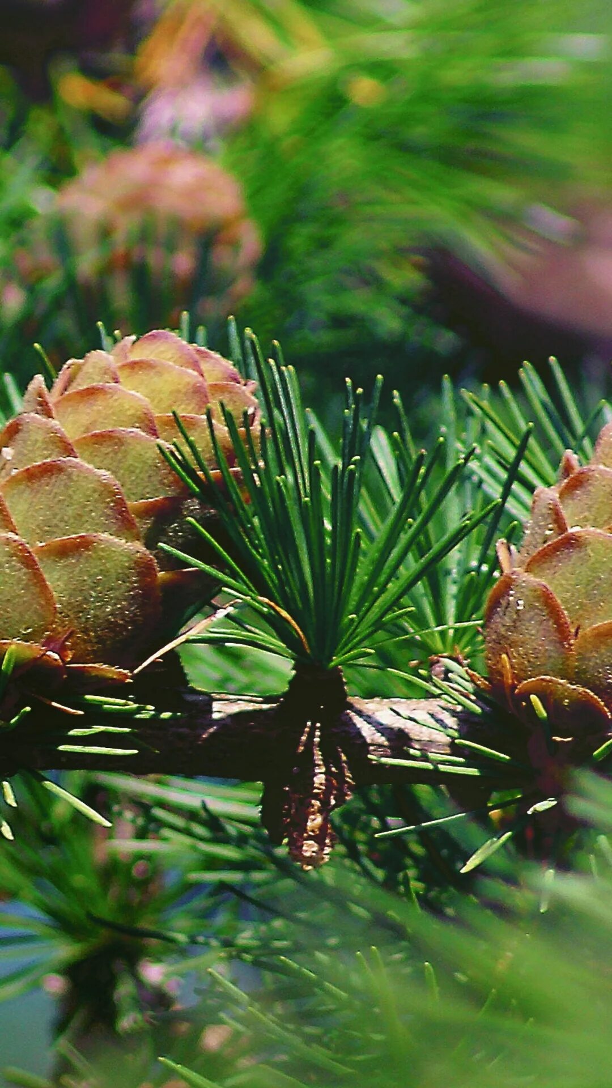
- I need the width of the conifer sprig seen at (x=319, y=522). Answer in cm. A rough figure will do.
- around 3 cm
